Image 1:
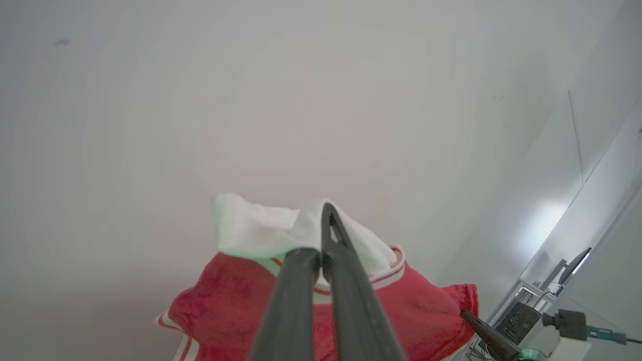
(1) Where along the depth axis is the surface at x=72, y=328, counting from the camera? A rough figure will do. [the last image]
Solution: 26 centimetres.
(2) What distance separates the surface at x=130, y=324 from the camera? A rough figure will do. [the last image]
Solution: 29 centimetres.
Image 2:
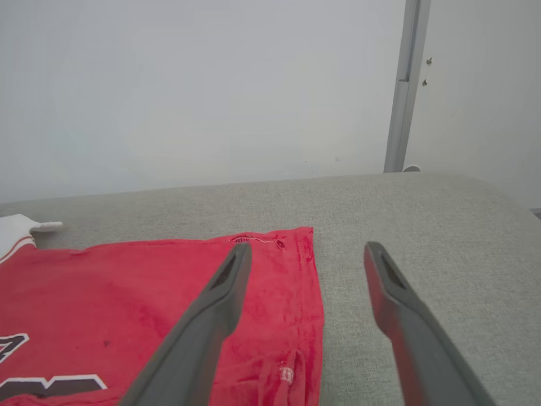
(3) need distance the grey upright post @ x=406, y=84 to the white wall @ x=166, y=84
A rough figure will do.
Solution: 43 centimetres.
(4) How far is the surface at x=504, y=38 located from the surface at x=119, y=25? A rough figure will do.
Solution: 66 centimetres.
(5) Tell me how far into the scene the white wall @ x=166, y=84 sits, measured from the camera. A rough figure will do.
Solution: 50 centimetres.
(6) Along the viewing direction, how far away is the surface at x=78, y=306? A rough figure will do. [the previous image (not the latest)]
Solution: 26 centimetres.
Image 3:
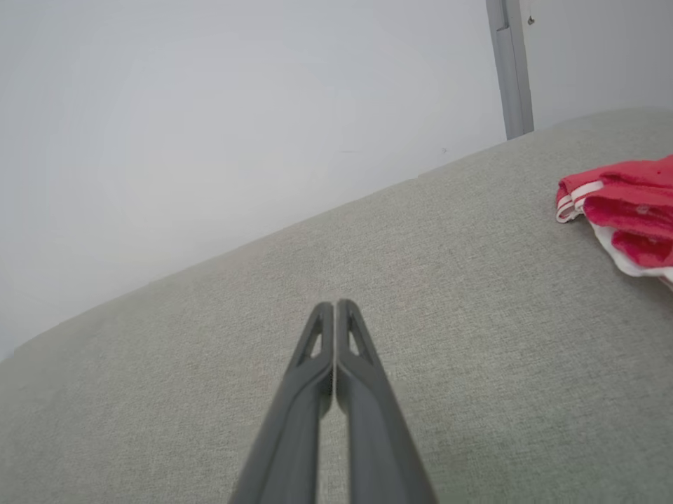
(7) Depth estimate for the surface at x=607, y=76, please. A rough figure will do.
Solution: 54 centimetres.
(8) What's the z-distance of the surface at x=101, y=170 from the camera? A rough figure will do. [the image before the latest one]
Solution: 58 centimetres.
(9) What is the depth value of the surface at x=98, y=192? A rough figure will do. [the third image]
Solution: 61 centimetres.
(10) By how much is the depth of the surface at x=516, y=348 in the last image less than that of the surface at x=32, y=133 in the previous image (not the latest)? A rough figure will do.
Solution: 35 centimetres.
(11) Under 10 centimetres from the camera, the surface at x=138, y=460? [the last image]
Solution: No.
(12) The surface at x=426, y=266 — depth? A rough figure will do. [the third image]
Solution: 27 centimetres.
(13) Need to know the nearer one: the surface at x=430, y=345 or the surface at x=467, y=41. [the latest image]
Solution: The surface at x=430, y=345.
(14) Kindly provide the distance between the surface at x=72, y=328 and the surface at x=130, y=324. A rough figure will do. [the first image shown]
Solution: 6 centimetres.
